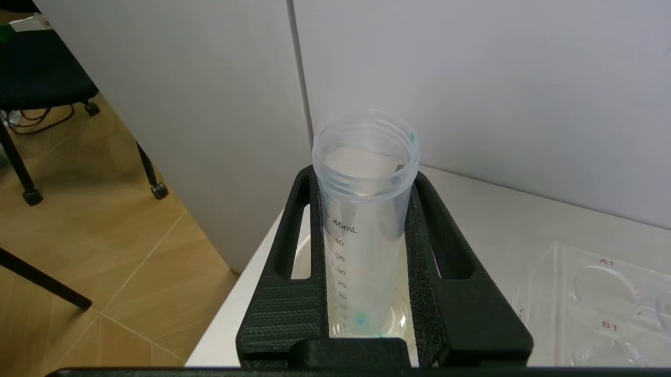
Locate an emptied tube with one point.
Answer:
(365, 220)

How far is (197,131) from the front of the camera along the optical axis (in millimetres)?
522

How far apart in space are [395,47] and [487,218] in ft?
0.540

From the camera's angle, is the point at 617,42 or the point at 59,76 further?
the point at 59,76

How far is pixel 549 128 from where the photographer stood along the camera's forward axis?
25.4 centimetres

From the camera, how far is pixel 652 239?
0.865 feet

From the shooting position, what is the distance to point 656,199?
25.9 centimetres

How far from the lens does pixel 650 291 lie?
23.7cm

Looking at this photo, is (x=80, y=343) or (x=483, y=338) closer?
(x=483, y=338)

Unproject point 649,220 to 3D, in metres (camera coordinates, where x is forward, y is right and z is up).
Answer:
(0.272, 0.258, -0.028)

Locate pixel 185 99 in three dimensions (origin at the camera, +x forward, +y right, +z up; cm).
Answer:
(46.6, -20.3, 11.9)

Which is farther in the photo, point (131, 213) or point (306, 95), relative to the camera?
point (131, 213)

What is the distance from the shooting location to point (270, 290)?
0.254 feet

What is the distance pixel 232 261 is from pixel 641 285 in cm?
98.5

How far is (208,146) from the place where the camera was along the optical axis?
542mm

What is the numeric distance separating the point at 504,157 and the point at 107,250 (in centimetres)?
139.2

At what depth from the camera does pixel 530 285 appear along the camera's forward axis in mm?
251

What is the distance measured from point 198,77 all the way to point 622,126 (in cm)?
41.6
